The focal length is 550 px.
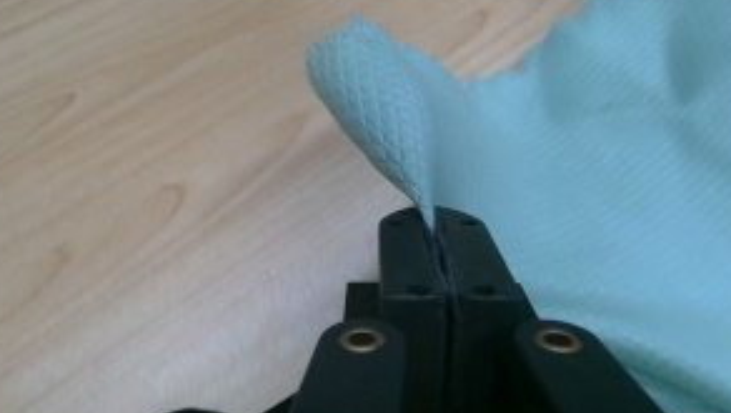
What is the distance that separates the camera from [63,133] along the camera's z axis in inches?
8.01

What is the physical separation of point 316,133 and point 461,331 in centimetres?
13.2

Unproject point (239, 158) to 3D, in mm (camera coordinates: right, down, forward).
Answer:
(-44, -17, 193)

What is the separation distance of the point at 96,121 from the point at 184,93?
0.111 ft

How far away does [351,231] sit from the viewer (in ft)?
0.580

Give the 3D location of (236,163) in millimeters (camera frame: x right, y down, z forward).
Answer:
(-45, -15, 192)

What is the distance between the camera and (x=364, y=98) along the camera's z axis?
0.112m

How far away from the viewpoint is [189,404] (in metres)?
0.155

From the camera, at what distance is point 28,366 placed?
0.536 ft

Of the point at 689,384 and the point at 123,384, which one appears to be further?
the point at 123,384

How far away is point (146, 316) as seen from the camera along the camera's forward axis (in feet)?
0.551

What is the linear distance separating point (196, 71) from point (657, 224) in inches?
6.67

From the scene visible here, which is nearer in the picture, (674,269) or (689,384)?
(689,384)

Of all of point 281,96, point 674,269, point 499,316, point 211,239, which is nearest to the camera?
point 499,316

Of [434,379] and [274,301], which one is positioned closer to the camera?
[434,379]

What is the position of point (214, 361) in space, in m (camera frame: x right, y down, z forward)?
(-0.045, 0.046, 0.160)

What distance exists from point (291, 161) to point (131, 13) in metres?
0.105

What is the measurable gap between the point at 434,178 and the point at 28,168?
162 mm

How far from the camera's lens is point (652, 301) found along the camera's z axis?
120 millimetres

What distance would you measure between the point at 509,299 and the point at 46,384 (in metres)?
0.149

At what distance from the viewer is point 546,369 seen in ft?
0.206

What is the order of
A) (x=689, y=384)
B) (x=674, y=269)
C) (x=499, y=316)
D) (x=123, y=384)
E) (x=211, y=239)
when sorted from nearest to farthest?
(x=499, y=316) < (x=689, y=384) < (x=674, y=269) < (x=123, y=384) < (x=211, y=239)

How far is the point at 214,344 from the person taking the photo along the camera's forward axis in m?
0.163
